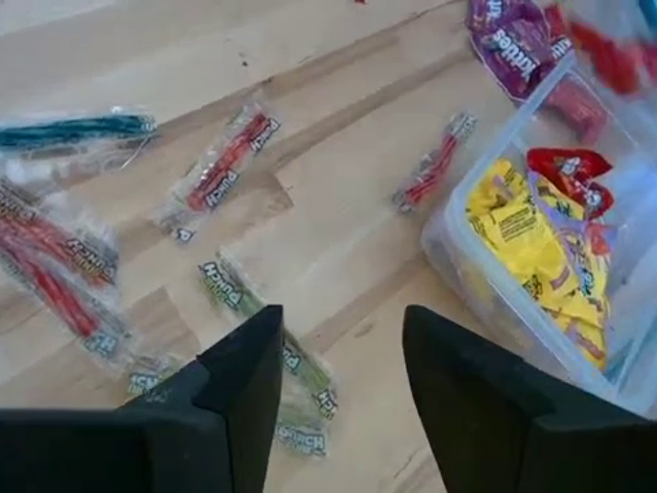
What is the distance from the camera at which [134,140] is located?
260 millimetres

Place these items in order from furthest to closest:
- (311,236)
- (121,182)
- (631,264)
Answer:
1. (631,264)
2. (311,236)
3. (121,182)

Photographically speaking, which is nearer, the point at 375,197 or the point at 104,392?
the point at 104,392

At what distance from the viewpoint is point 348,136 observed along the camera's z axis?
331 millimetres

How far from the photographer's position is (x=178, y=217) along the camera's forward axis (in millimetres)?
260

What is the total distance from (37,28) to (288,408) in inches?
10.75

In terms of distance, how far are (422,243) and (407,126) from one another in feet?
0.316

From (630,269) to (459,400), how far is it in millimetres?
429

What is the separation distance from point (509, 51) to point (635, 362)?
295 mm

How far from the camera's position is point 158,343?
0.772 feet

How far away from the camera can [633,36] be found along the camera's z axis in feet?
1.431

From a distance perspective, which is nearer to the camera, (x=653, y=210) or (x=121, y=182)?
(x=121, y=182)

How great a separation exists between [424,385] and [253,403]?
0.125ft

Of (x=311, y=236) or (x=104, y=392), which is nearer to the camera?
(x=104, y=392)

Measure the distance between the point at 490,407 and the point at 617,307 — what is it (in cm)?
40.6

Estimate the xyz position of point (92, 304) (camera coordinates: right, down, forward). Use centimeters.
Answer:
(-12.6, 3.1, 22.6)

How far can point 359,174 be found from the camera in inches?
12.82

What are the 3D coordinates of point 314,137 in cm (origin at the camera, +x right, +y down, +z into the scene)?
(-1.1, -7.8, 31.8)

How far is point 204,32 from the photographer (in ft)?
0.992

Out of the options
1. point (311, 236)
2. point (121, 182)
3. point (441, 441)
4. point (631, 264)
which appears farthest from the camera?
point (631, 264)

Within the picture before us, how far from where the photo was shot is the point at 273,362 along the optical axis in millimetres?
84

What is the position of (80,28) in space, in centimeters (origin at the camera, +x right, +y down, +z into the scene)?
(-15.6, -13.7, 26.4)

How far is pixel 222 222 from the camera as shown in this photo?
0.271 metres
